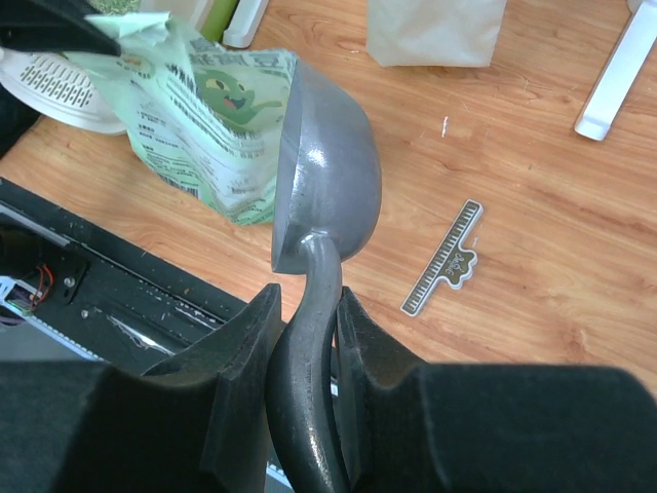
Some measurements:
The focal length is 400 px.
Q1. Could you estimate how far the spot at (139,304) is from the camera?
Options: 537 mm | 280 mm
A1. 537 mm

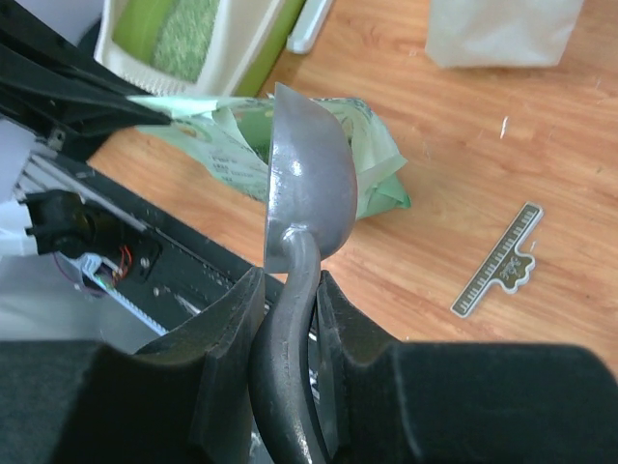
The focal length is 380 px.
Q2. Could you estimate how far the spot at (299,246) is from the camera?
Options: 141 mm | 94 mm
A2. 141 mm

